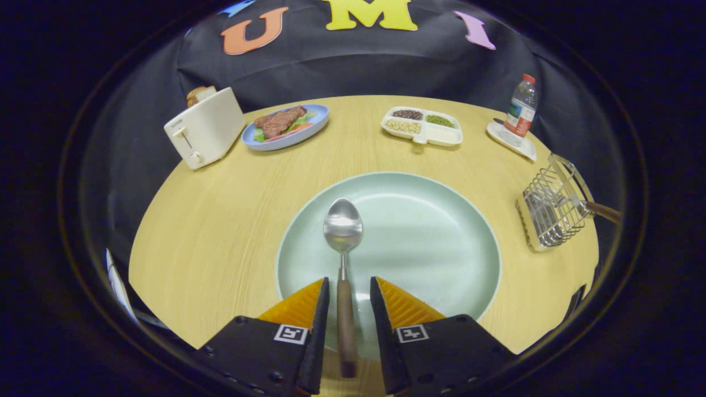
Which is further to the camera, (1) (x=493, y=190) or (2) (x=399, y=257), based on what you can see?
(1) (x=493, y=190)

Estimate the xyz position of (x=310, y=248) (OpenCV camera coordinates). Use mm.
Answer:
(-40, 54, 163)

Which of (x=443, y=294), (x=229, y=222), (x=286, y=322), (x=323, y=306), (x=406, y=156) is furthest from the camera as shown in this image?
(x=406, y=156)

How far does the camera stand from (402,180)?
0.651ft

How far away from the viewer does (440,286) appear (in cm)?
13.1

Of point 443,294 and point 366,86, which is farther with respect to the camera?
point 366,86

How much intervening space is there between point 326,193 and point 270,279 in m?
0.117

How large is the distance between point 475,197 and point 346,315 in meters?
0.217

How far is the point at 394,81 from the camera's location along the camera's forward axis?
1.851 ft

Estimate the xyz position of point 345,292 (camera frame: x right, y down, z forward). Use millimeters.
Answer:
(-6, 85, 126)

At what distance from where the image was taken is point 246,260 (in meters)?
0.164

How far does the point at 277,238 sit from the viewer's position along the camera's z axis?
183 millimetres

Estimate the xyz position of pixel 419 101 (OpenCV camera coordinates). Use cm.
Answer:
(20.6, -35.1, 46.3)

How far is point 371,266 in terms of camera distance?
152 mm

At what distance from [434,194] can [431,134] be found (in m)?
0.177

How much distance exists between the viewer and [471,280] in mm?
125

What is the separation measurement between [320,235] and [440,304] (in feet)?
0.448

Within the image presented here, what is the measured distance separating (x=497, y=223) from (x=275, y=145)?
1.185ft

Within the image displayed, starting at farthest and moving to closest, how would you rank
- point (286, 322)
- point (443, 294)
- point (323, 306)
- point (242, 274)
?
point (242, 274), point (443, 294), point (323, 306), point (286, 322)

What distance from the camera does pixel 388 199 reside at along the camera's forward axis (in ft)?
0.650

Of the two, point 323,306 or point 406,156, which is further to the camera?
point 406,156

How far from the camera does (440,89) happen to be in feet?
1.870

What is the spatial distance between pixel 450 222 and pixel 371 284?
4.33 inches
